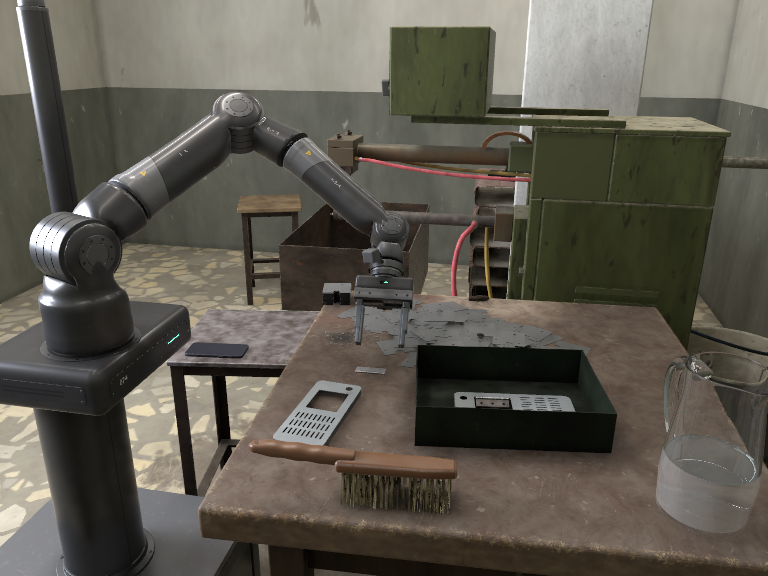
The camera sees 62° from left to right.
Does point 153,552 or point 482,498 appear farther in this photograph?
point 153,552

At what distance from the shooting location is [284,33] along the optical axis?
13.197 ft

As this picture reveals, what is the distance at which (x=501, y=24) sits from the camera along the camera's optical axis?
376.4 centimetres

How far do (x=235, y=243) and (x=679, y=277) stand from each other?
3510 millimetres

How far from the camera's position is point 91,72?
13.840ft

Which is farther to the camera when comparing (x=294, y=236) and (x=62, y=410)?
(x=294, y=236)

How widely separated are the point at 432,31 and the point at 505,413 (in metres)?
0.926

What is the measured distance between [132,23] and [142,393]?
8.939ft

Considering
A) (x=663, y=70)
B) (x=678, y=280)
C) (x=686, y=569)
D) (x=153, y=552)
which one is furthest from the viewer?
(x=663, y=70)

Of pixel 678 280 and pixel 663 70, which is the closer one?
pixel 678 280

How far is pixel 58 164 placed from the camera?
124.1cm

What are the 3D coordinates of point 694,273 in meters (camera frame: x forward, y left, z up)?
(1.554, -0.751, 0.035)

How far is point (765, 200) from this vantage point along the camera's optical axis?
292.7cm

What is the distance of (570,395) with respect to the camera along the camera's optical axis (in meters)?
1.142

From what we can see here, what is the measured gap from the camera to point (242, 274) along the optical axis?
409.1 cm

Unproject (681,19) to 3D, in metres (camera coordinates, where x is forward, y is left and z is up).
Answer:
(3.578, -1.657, 1.496)

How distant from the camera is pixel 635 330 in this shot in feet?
4.651

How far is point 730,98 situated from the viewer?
11.541ft

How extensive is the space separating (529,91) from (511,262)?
694mm

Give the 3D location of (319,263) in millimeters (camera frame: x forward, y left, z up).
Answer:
(2240, 225, 85)

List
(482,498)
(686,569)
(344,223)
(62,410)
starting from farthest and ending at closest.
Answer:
(344,223), (62,410), (482,498), (686,569)

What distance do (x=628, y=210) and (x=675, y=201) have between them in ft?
0.345

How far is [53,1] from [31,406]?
3.572 meters
